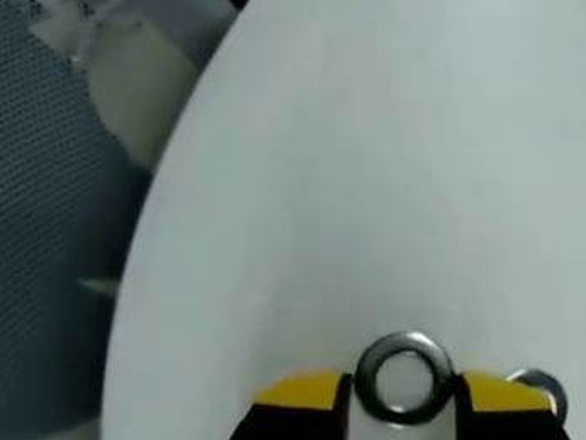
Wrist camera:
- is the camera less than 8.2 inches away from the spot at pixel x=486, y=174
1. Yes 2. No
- 1
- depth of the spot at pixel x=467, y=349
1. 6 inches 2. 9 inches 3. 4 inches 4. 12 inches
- 3
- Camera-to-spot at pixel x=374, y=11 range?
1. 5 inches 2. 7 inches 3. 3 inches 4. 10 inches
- 2
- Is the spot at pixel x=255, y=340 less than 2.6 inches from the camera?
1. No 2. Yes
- 1
